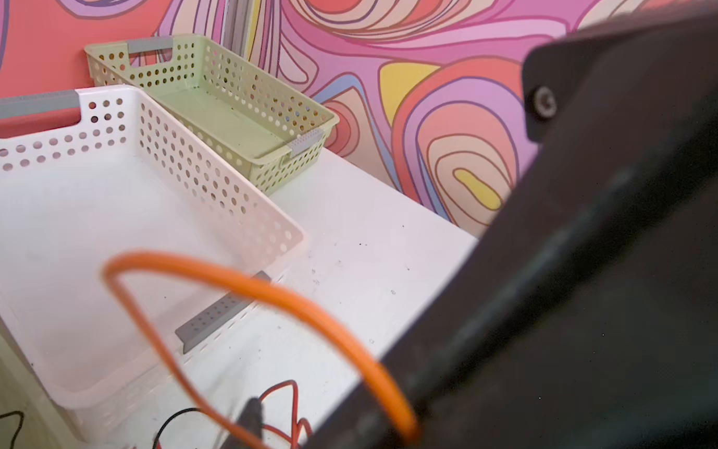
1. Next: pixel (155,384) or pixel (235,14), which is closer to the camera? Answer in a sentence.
The closer one is pixel (155,384).
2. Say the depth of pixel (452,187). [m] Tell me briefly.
Roughly 0.641 m.
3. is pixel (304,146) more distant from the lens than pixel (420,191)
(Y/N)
N.
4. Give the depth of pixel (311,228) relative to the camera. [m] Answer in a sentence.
Pixel (311,228) sits about 0.458 m away.
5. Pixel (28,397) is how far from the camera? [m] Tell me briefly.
0.156 m, roughly.
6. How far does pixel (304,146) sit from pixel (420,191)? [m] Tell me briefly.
0.289 m
